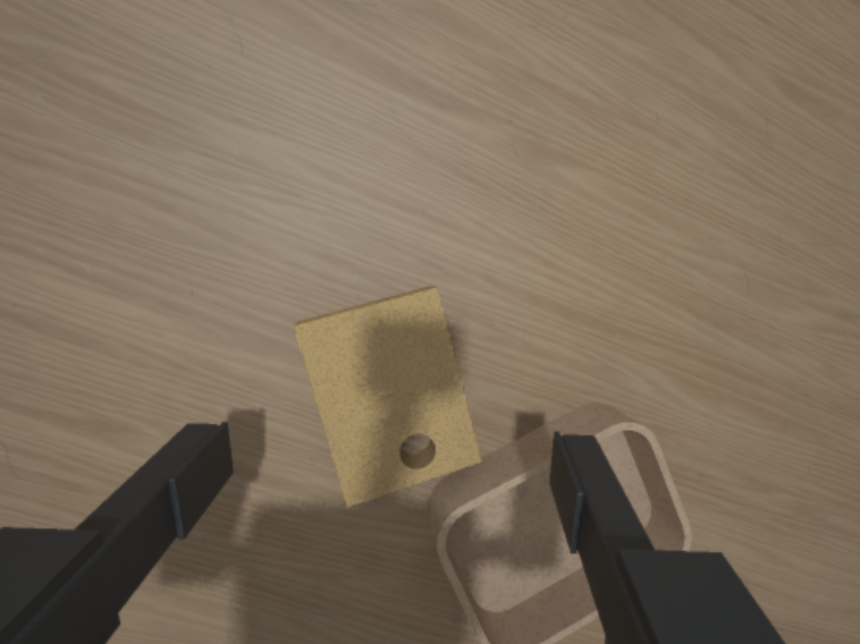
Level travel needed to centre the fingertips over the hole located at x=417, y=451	2.0 centimetres
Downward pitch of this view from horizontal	78 deg
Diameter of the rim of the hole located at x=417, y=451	1.5 centimetres
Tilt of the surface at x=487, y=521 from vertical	90 deg
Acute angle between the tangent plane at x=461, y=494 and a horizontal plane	89 deg
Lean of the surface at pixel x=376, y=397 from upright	90 deg
